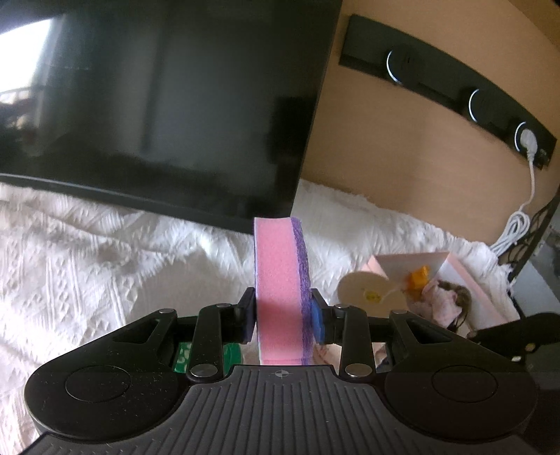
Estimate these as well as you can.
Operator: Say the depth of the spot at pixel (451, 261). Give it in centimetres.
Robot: about 40 cm
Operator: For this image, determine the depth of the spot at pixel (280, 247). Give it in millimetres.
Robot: about 140 mm
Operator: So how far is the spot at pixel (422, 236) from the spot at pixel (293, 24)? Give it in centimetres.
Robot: about 39 cm
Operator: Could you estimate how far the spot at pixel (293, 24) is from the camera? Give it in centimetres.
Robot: about 19 cm
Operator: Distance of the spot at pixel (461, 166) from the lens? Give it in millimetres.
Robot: about 373 mm
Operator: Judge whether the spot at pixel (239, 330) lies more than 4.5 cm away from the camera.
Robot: yes
